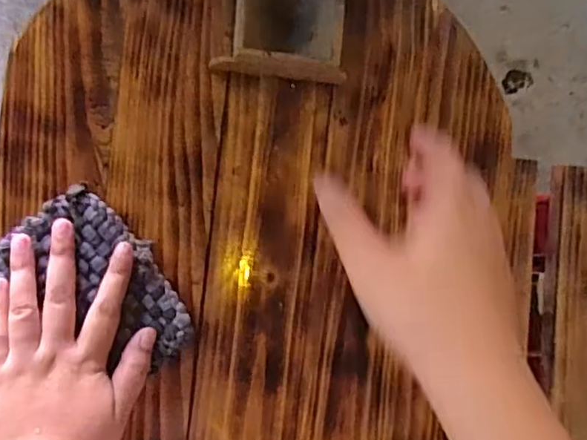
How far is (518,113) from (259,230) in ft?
1.970

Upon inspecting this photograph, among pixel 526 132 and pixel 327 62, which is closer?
pixel 327 62

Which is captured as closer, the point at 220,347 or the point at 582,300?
the point at 220,347

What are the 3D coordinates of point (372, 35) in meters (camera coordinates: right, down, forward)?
(0.059, -0.138, 0.427)

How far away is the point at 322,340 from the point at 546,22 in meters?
0.694

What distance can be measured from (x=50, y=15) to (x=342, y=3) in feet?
0.652

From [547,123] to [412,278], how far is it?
72.0cm

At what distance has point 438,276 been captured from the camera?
0.250 metres

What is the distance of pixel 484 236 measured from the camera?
0.890 feet

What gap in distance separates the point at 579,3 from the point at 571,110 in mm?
164

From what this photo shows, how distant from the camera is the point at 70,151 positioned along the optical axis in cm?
37.8

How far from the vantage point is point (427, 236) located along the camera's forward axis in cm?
26.3

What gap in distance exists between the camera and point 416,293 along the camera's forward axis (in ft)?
0.816

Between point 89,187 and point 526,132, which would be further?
point 526,132

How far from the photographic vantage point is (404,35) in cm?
43.4

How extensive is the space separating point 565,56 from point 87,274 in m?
0.801

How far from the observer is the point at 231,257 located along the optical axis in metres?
0.404

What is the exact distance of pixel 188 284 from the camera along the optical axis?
0.397m

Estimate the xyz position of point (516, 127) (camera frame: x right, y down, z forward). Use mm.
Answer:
(332, -137, 858)

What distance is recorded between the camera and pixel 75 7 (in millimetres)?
379

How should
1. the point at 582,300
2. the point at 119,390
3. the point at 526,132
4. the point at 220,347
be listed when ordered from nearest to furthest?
the point at 119,390 → the point at 220,347 → the point at 582,300 → the point at 526,132

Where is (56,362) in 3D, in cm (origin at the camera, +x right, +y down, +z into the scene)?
(-15.1, 9.1, 35.0)

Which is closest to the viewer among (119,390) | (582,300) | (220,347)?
(119,390)
